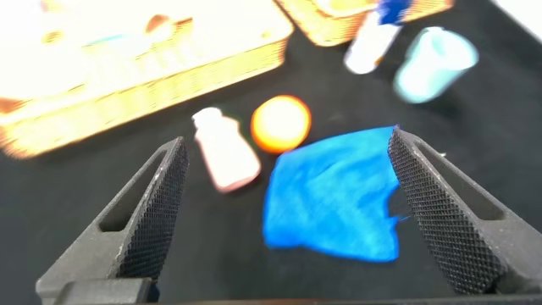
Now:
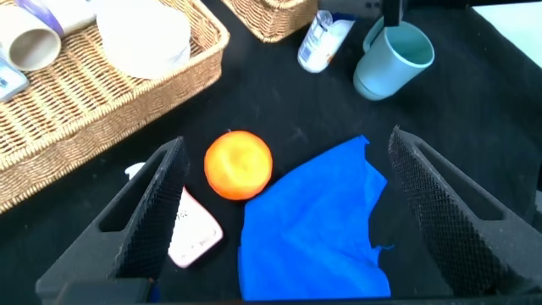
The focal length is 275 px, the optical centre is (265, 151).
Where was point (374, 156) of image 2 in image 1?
hidden
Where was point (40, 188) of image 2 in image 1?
[137, 117]
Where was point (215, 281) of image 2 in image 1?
[246, 209]
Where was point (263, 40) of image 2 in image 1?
[317, 44]
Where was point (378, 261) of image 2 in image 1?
[391, 228]
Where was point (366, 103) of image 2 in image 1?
[405, 105]
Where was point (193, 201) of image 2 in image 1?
[240, 142]
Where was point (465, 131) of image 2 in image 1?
[510, 146]
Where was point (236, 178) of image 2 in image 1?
[276, 129]
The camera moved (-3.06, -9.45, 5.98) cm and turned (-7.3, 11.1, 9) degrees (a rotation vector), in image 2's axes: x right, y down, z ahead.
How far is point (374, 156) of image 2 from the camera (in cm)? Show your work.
Match in image 1: hidden, so can't triangulate
Estimated depth ~ 39.3 cm
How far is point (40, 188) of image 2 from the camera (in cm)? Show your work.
Match in image 1: (137, 117)
Lens distortion: small
With the camera's turn undone = (137, 117) rotated by (7.3, -11.1, -9) degrees = (54, 102)
Disparity in y = 102 - 188 = -86 px
Pixels from centre = 102 - 151 = -49 px
Depth = (focal length * move down - pixels from centre * move ahead) / disparity = (275 * (-9.45) - (-49) * 5.98) / (-86) = (-2598.75 - (-293.02)) / (-86) = -2305.73 / (-86) = 26.8 cm
